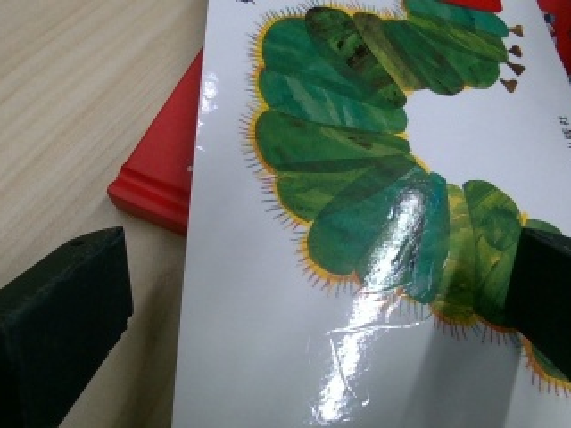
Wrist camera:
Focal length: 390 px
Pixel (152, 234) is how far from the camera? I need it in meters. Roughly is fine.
About 0.11 meters

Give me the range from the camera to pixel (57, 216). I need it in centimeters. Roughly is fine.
About 11 centimeters

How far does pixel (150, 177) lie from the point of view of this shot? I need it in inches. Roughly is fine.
About 4 inches

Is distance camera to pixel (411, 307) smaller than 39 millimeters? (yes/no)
No

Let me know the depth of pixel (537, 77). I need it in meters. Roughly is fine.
About 0.14 meters

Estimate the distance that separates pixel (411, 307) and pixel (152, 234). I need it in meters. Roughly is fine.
About 0.07 meters

